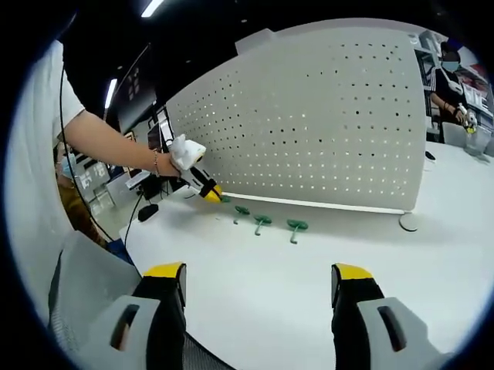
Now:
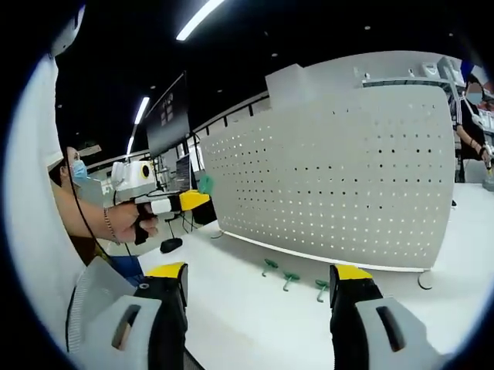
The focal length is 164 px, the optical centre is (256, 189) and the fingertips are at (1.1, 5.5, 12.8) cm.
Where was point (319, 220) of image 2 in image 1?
[298, 171]
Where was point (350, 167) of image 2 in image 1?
[325, 115]
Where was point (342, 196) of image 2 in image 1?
[319, 144]
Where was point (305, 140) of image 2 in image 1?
[275, 88]
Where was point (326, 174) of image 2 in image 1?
[301, 123]
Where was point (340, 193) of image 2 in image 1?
[317, 141]
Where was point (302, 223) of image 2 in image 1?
[280, 175]
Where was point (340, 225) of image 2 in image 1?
[319, 174]
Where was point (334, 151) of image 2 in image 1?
[306, 99]
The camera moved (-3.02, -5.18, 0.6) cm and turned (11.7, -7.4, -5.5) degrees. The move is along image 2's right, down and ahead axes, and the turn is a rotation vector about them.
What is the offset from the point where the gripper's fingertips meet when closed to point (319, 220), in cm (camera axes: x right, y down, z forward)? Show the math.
In image 1: (298, 171)
Lens distortion: too large to triangulate
Depth by eye: about 34.0 cm
Right of the camera: about 14.2 cm
Down from the camera: about 7.0 cm
Offset = (right, down, depth) - fingertips = (14.2, 7.0, 34.0) - (1.1, 5.5, 12.8) = (13.1, 1.5, 21.2) cm
If I closed now, would that point be between the fingertips? no
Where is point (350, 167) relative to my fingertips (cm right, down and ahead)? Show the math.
In image 1: (325, 115)
Lens distortion: too large to triangulate
Depth by eye: about 26.6 cm
Right of the camera: about 17.6 cm
Down from the camera: about -4.1 cm
Offset = (right, down, depth) - fingertips = (17.6, -4.1, 26.6) - (1.1, 5.5, 12.8) = (16.5, -9.6, 13.8) cm
If I closed now, would that point be between the fingertips? no
